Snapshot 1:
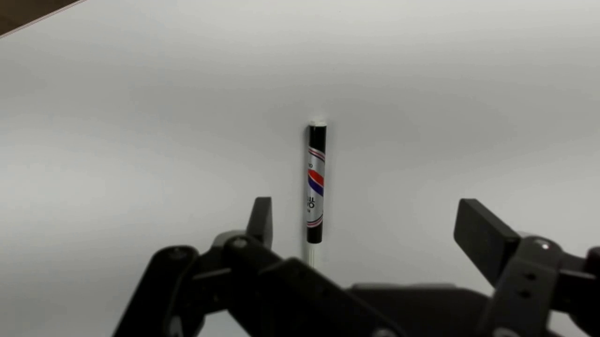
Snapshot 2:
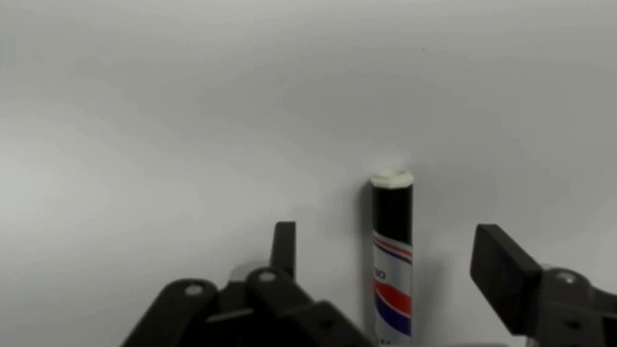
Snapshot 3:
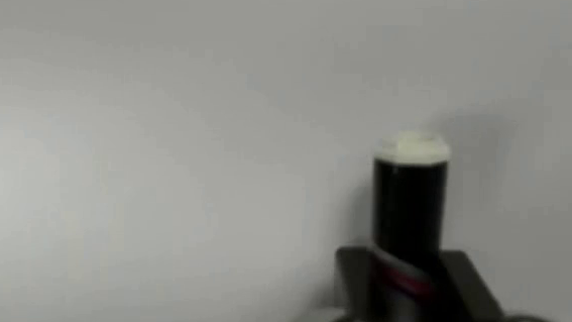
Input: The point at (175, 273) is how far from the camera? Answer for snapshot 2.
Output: 7.6 inches
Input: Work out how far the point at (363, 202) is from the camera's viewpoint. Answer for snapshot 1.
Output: 13.1 inches
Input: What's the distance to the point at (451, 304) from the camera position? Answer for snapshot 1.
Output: 3.5 inches
